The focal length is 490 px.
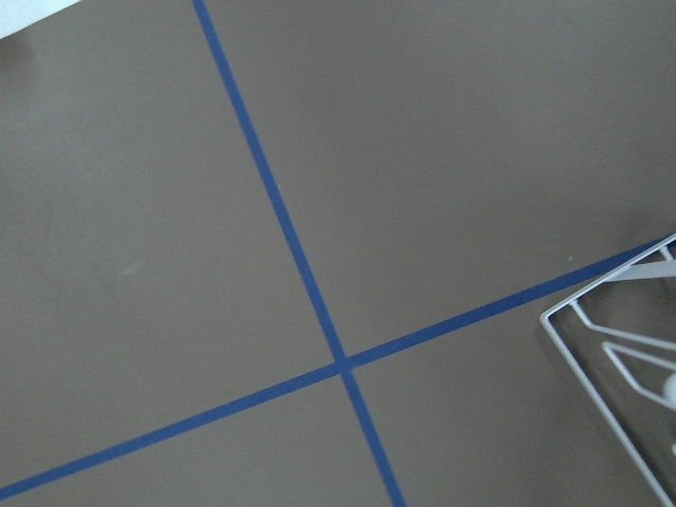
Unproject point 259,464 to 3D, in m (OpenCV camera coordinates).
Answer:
(-0.062, 0.165, 0.387)

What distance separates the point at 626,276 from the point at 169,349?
354mm

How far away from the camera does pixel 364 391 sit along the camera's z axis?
37.9 centimetres

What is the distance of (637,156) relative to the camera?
0.359m

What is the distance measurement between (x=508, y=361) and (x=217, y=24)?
35.2 cm

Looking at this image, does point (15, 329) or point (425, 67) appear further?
point (15, 329)

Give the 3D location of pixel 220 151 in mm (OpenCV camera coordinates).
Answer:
(-95, -84, 396)

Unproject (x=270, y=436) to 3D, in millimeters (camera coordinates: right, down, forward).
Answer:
(-53, 143, 387)

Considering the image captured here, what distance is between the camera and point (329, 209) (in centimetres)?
38.5

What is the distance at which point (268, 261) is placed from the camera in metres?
0.390

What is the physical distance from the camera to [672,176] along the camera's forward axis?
0.356 m

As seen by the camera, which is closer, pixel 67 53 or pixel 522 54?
pixel 522 54

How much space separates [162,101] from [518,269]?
1.028ft

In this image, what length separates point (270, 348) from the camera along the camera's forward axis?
0.388 m

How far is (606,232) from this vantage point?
0.361 meters

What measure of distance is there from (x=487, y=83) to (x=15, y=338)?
17.24 inches

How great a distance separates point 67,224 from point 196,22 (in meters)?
0.199

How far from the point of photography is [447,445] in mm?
371

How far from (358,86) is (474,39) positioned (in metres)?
0.095

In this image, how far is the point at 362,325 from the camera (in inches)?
14.97

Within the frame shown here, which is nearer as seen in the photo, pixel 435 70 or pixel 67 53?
pixel 435 70
